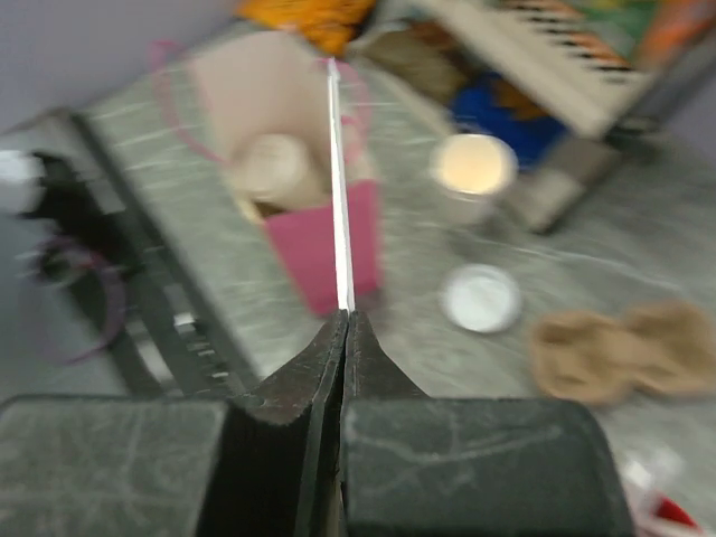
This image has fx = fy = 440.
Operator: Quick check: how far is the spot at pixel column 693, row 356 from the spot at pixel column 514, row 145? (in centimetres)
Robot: 33.9 centimetres
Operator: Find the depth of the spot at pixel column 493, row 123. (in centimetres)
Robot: 62.7 centimetres
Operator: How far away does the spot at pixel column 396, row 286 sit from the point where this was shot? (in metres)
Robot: 0.612 metres
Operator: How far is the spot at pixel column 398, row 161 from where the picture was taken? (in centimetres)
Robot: 69.3 centimetres
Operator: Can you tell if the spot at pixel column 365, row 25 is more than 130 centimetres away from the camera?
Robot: Nope
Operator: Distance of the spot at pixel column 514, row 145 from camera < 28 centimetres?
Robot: Nope
